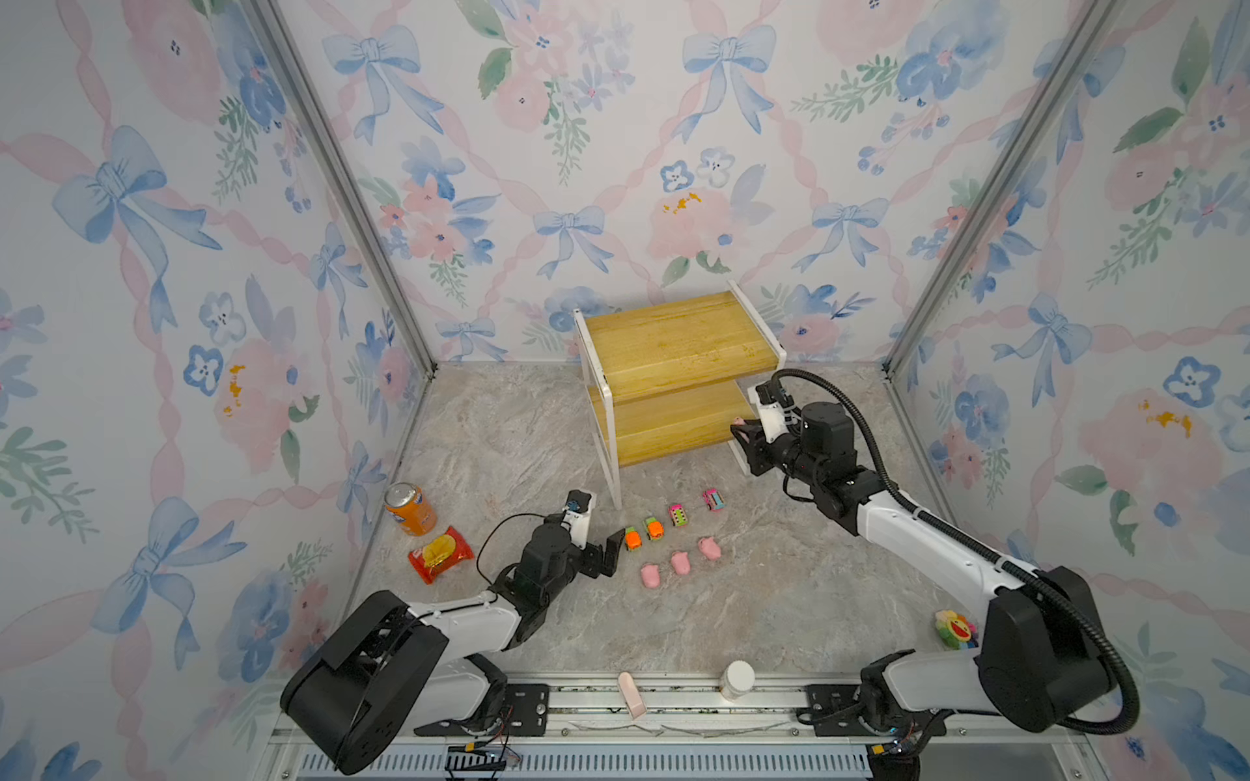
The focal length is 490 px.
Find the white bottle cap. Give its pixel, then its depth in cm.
(739, 679), 71.6 cm
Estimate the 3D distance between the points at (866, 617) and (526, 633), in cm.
58.7
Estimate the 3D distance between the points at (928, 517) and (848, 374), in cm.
73.3
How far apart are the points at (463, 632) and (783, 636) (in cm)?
55.4
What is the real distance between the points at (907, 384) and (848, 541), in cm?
50.0
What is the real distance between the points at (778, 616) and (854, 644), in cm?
12.7
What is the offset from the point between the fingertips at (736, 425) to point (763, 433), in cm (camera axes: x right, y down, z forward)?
2.1, 0.9, -10.3
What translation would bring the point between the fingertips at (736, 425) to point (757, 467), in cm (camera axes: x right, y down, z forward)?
1.5, 6.4, -8.8
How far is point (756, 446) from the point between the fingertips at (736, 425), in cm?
11.3
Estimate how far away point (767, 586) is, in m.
0.881
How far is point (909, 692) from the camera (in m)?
0.616
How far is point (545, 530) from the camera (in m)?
0.706
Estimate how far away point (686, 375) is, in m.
0.754
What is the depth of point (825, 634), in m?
0.831
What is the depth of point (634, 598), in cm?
87.0
